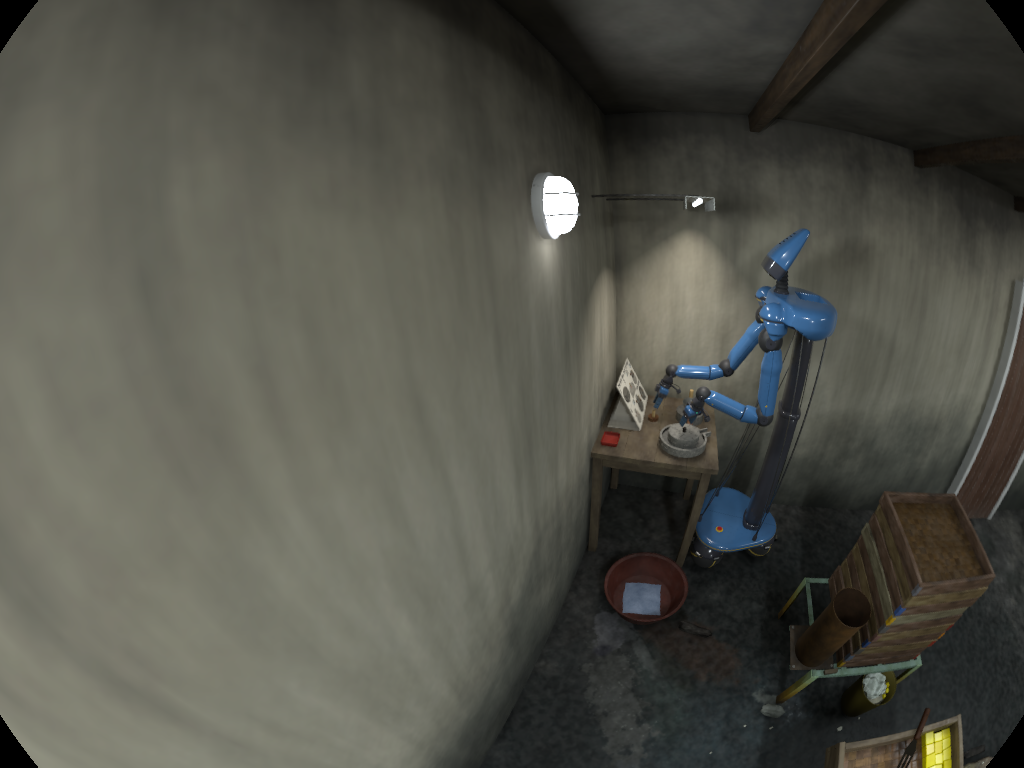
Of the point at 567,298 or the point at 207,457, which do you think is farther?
the point at 567,298

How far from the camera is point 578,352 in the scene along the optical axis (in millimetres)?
1445

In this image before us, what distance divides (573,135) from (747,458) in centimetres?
229.5

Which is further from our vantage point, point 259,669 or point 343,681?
point 343,681

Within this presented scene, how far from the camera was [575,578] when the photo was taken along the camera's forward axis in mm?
2010

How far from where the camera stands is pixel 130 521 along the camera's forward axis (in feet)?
0.602

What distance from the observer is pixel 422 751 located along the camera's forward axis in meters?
0.613

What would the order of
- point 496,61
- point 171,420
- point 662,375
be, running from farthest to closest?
point 662,375
point 496,61
point 171,420

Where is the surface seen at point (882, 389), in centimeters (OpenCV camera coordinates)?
(243.8, 3.6, 153.8)

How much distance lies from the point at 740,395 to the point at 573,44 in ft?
6.988

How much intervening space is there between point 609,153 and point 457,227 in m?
1.711

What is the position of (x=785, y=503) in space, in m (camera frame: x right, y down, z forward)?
(2.100, 0.918, 2.173)

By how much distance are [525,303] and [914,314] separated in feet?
8.212

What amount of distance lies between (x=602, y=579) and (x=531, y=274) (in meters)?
1.871

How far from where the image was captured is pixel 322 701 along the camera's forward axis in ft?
1.211

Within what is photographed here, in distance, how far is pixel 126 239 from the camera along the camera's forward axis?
0.167 metres

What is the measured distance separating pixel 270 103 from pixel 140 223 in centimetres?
19.3

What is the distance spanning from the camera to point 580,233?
1.339m

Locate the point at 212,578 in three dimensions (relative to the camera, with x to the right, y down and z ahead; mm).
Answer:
(-317, 206, 258)

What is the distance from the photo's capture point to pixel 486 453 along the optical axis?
81.2 cm

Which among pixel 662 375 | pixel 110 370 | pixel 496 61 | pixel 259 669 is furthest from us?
pixel 662 375

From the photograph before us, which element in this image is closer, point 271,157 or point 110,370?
point 110,370

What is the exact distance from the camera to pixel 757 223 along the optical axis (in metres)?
1.600
